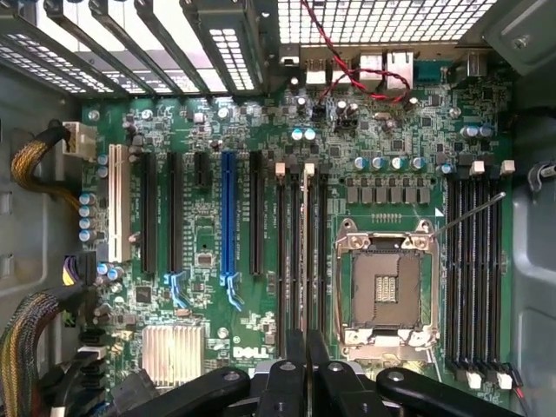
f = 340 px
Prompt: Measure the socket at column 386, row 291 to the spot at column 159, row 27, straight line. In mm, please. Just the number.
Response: 220

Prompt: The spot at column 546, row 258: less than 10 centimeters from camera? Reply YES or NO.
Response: NO

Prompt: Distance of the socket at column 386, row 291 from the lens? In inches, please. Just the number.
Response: 9.9

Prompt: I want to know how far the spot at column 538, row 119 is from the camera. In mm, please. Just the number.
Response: 220

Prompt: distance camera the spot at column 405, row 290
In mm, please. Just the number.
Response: 250

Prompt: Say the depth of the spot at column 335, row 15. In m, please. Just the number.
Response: 0.184

